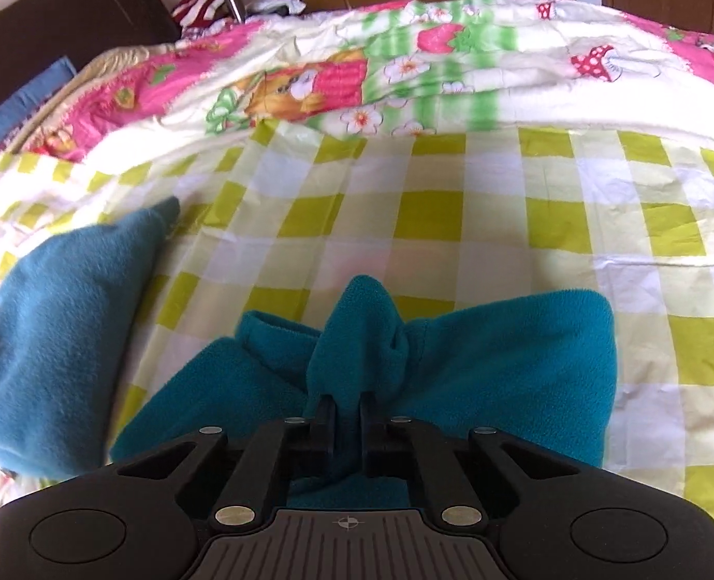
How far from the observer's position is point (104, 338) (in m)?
0.276

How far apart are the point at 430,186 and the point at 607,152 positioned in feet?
0.619

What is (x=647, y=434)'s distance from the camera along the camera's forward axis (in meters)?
0.174

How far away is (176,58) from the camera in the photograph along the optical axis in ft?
2.762

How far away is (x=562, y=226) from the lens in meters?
0.288

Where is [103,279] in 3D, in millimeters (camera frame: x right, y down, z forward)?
(-226, -12, 294)

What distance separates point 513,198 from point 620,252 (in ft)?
0.345

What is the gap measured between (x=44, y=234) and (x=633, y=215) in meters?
0.801

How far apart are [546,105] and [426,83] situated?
0.152m

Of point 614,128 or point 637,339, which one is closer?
point 637,339

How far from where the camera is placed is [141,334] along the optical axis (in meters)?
0.316

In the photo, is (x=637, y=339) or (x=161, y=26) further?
(x=161, y=26)

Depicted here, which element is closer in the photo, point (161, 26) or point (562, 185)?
point (562, 185)

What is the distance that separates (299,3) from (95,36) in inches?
34.94

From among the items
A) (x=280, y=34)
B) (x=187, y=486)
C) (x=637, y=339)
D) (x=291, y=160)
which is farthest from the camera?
(x=280, y=34)

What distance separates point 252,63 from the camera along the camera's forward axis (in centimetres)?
68.5

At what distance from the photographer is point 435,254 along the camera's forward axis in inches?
11.80

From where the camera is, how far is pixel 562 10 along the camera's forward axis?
0.649m

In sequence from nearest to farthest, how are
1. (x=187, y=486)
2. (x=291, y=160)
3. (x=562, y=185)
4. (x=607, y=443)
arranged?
(x=187, y=486)
(x=607, y=443)
(x=562, y=185)
(x=291, y=160)

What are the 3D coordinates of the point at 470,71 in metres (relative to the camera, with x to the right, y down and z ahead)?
(0.146, -0.283, 0.428)

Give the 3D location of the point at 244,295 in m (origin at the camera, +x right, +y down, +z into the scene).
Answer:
(-0.095, 0.005, 0.317)

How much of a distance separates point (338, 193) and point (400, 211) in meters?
0.070

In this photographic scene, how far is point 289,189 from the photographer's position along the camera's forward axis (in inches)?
15.44
